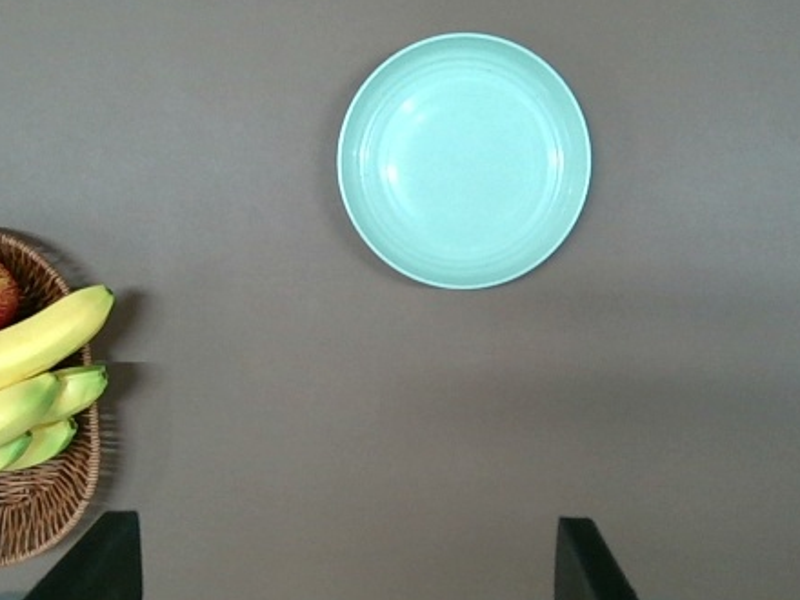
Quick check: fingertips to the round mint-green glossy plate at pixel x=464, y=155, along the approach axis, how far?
Something like 419 millimeters.

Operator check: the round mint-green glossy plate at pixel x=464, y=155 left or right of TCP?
From what I can see, right.

